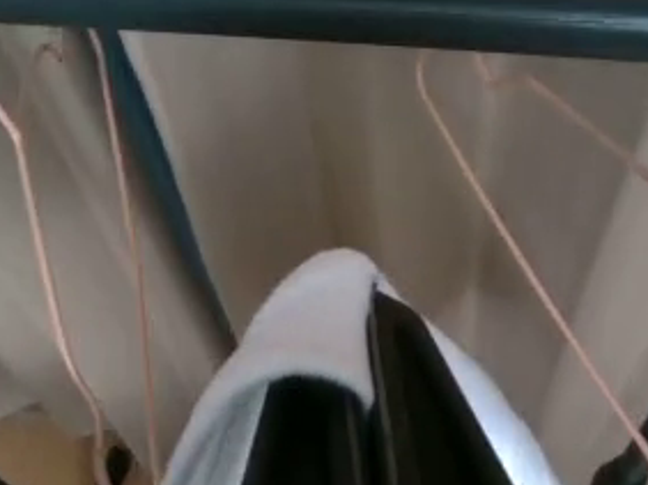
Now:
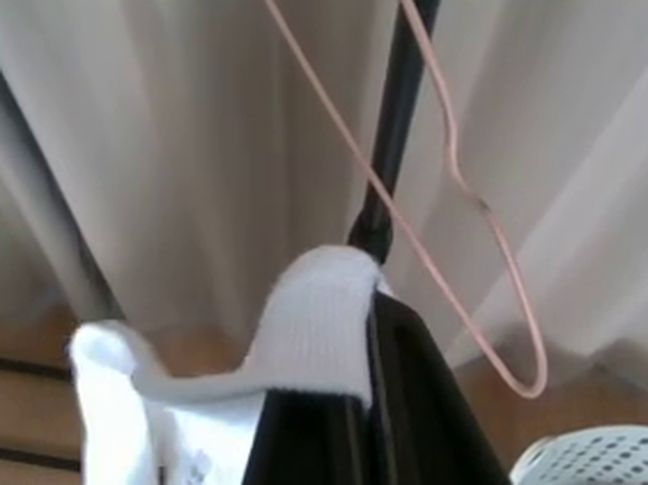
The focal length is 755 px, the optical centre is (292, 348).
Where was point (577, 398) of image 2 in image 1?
out of view
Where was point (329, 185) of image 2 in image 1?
[525, 373]
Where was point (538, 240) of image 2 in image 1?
out of view
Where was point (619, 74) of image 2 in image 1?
out of view
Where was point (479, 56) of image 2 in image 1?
out of view
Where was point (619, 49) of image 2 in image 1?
out of view
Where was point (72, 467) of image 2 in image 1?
out of view
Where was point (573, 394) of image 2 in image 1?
out of view
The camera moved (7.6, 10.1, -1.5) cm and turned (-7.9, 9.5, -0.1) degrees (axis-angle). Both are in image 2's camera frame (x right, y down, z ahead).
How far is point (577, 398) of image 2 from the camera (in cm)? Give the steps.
In image 1: out of view, so can't triangulate
Depth ~ 138.2 cm
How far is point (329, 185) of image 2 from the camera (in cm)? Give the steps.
In image 1: (525, 373)
Lens distortion: small
Corrected for the turn = (525, 373) rotated by (7.9, -9.5, 0.1) degrees = (394, 270)
Disparity in y = 270 - 185 = 85 px
Pixels from centre = 270 - 348 = -78 px
Depth = (focal length * move down - pixels from centre * move ahead) / disparity = (755 * 10.1 - (-78) * (-1.5)) / 85 = (7625.5 - 117) / 85 = 7508.5 / 85 = 88.3 cm
